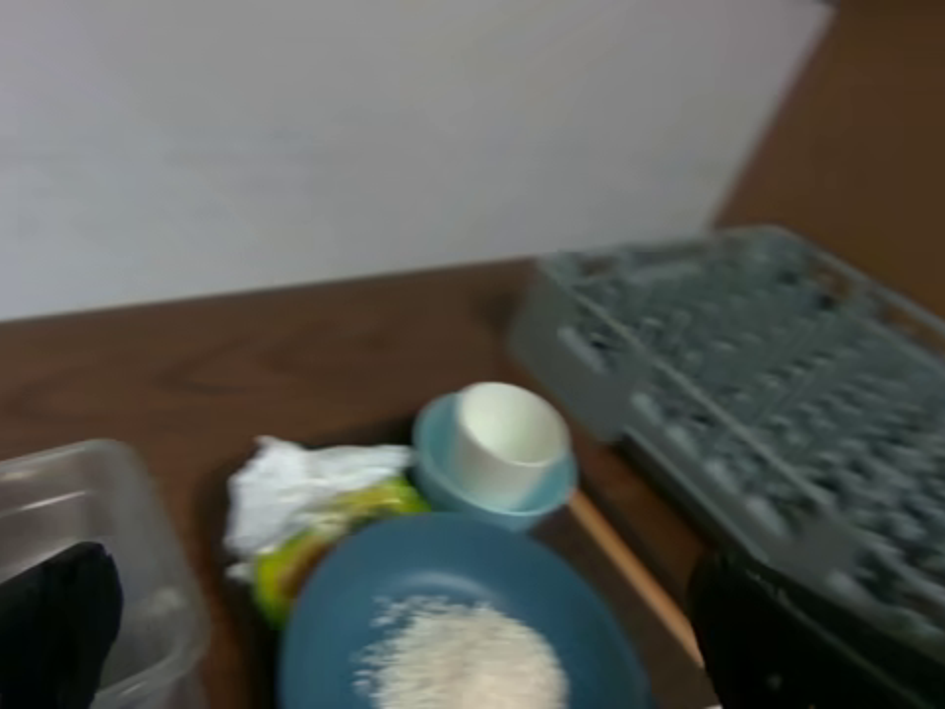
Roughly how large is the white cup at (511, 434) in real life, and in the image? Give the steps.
Actual size ≈ 8.6 cm
Edges: (504, 508), (516, 386)
Apparent size = √((516 - 504)² + (508 - 386)²) = 123 px
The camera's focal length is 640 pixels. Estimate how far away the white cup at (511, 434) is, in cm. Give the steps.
Distance from the camera = focal length × actual size / apparent size = 640 × 8.6 / 123 = 44.7 cm
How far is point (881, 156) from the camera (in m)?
0.798
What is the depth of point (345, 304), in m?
0.663
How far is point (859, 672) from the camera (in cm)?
6.4
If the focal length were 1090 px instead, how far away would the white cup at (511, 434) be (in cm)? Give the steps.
Distance from the camera = focal length × actual size / apparent size = 1090 × 8.6 / 123 = 76.2 cm
